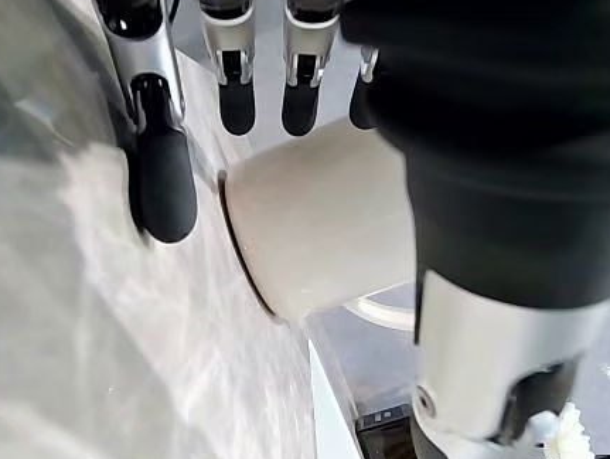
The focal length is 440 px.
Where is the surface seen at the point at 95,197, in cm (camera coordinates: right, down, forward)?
(-4.6, -0.7, 9.4)

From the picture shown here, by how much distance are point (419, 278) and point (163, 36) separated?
85 millimetres

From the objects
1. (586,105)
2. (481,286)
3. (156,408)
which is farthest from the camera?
(156,408)

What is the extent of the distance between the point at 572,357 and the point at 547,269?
0.085 feet

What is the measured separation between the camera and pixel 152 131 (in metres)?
0.118

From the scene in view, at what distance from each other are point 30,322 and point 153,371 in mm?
35

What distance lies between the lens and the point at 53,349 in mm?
71

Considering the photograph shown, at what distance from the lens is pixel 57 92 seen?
0.305 ft

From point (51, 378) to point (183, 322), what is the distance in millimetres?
52

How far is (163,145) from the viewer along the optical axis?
117mm

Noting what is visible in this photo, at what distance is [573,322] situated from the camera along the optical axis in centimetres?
7.3

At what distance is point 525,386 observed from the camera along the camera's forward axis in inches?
3.29

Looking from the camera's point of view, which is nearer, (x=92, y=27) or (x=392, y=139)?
(x=392, y=139)

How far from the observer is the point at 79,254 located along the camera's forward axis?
3.31 inches

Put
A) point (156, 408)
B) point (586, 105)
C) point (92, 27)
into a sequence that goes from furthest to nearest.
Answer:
point (92, 27) > point (156, 408) > point (586, 105)

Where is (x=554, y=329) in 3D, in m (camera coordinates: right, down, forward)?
(0.040, 0.016, 0.073)

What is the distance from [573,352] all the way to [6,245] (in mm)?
96

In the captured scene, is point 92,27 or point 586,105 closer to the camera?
point 586,105

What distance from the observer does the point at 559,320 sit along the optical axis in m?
0.072

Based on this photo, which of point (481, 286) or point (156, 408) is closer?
point (481, 286)

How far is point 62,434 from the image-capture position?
0.067 metres

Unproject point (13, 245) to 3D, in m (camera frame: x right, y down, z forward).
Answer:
(-0.046, 0.003, 0.069)

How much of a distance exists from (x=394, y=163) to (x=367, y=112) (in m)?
0.136
